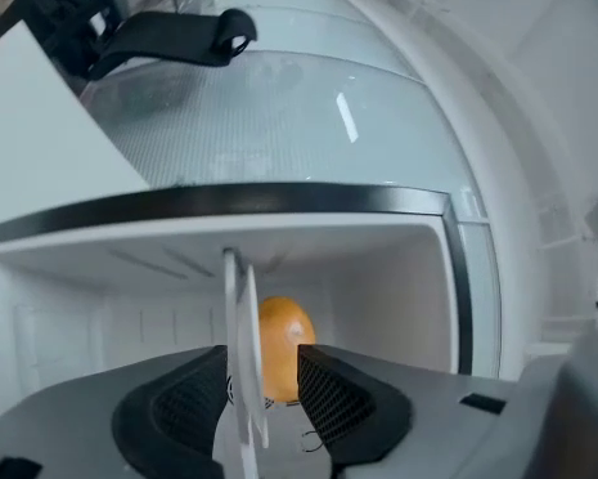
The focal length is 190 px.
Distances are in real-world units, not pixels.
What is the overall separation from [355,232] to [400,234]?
4.1cm

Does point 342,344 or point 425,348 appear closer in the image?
point 425,348

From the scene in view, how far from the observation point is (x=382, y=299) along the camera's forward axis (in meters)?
0.189

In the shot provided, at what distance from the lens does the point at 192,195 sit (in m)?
0.092

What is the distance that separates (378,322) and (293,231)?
0.155 metres

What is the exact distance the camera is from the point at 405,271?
0.160 m

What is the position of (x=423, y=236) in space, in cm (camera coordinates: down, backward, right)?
(-0.3, -13.9, 9.5)

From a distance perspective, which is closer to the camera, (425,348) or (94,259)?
(94,259)

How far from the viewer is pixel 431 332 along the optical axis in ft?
0.436

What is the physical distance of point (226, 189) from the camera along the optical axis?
0.097m

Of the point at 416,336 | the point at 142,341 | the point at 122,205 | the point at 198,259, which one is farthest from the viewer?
the point at 142,341

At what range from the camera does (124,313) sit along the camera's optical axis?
0.669 feet

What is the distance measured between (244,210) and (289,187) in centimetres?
2.9

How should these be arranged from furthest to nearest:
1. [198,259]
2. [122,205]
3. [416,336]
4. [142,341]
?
1. [142,341]
2. [416,336]
3. [198,259]
4. [122,205]

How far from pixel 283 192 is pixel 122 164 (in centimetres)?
45.9

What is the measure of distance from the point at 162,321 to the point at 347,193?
28.0cm

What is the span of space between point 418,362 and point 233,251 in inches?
7.00

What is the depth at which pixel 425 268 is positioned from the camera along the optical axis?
5.62 inches

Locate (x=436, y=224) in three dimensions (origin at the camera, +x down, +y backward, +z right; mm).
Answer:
(-12, -135, 103)

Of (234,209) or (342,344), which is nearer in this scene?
(234,209)

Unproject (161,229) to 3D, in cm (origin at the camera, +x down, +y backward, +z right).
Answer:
(-0.6, -8.4, -7.0)

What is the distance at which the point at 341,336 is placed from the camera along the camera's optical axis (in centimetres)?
26.7

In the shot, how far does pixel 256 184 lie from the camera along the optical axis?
0.103 metres
